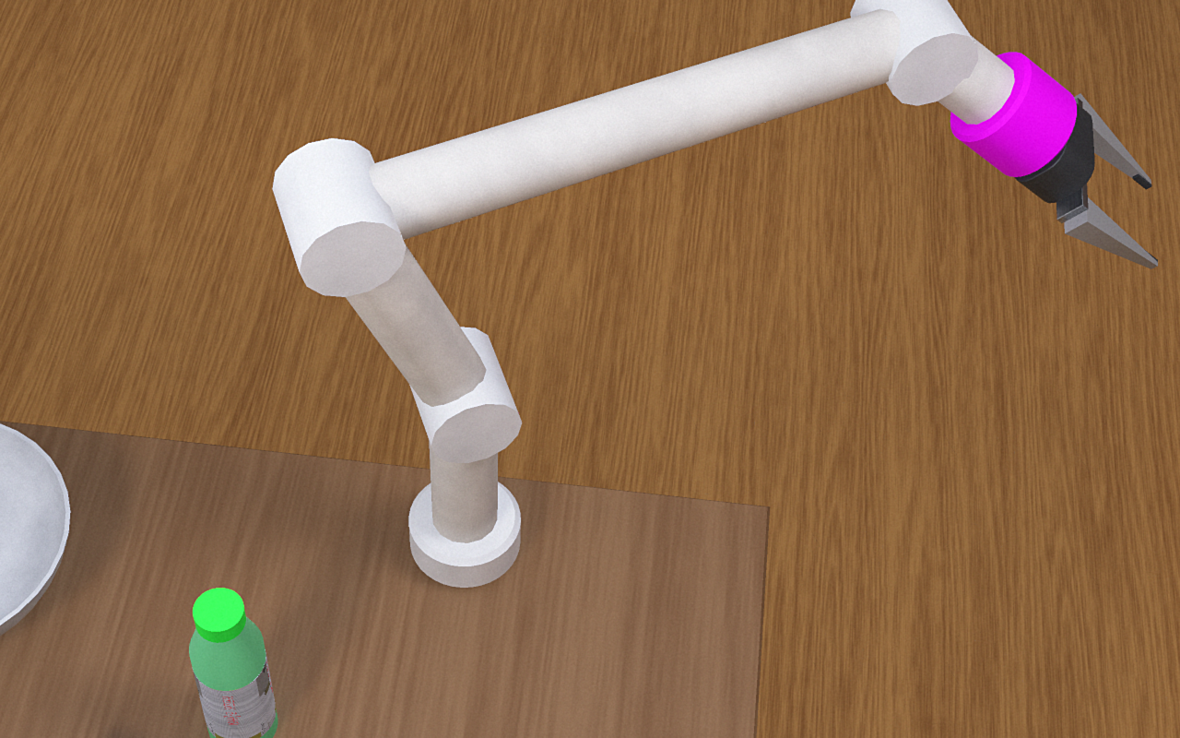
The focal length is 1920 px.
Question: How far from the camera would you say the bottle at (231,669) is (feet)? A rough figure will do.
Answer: 4 feet.

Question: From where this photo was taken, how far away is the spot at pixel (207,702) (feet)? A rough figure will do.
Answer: 4 feet.

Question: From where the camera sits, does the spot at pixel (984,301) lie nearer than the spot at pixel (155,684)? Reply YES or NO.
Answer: NO.

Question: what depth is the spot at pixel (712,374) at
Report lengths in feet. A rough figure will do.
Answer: 8 feet.

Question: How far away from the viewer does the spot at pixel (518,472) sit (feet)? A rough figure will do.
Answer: 8 feet.

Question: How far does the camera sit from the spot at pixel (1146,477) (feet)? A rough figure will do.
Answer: 8 feet.

